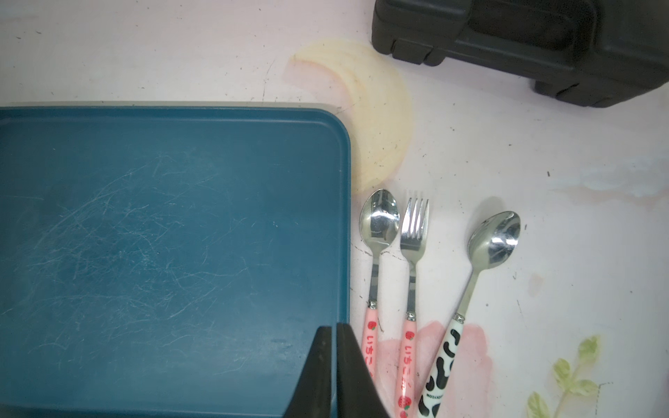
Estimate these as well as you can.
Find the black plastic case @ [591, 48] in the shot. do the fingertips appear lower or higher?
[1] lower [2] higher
[1] lower
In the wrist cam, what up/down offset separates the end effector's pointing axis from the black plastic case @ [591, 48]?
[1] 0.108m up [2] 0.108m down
[1] 0.108m up
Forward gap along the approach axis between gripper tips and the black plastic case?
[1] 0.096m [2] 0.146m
[2] 0.146m
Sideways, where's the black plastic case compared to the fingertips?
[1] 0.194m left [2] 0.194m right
[2] 0.194m right
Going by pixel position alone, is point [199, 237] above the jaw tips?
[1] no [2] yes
[2] yes
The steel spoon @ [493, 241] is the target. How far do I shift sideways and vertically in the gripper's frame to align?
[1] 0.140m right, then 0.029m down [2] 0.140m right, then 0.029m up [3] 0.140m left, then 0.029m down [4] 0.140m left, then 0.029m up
[1] 0.140m right, then 0.029m down
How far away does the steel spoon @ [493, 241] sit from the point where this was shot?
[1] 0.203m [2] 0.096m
[1] 0.203m
